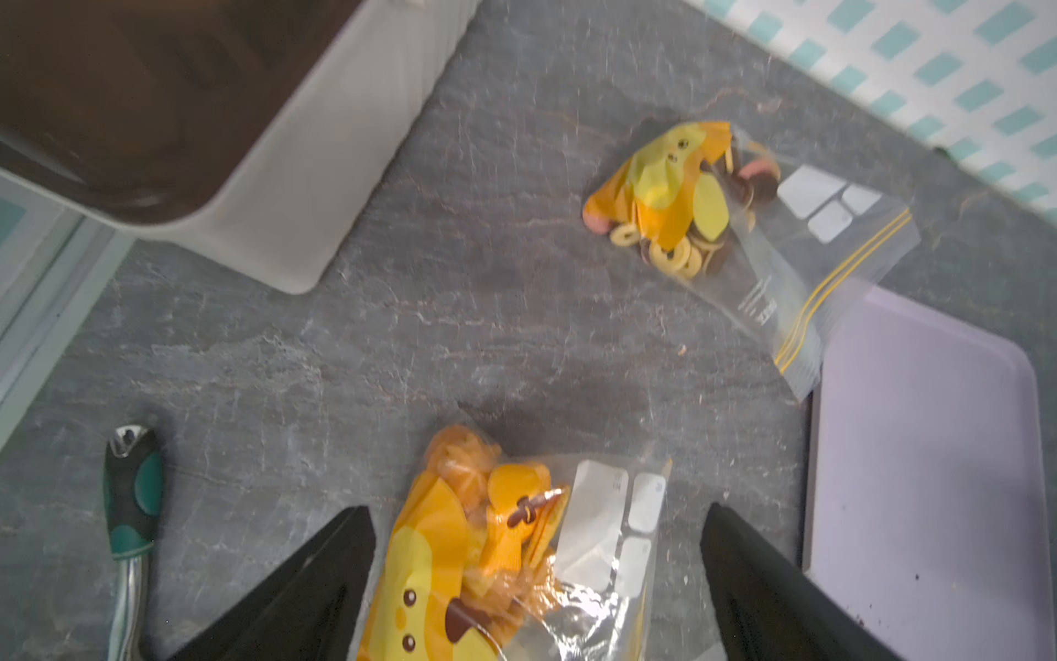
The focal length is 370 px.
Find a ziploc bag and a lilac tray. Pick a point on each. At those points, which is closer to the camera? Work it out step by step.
Ziploc bag: pixel (776, 237), depth ≈ 27.2 cm
Lilac tray: pixel (926, 549), depth ≈ 32.4 cm
Comparison: 27.2 < 32.4
Closer to the camera: ziploc bag
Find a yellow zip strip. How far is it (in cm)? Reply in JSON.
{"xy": [904, 216], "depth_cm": 26.9}
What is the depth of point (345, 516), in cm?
9.0
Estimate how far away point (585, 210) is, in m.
0.303
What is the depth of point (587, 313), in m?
0.293
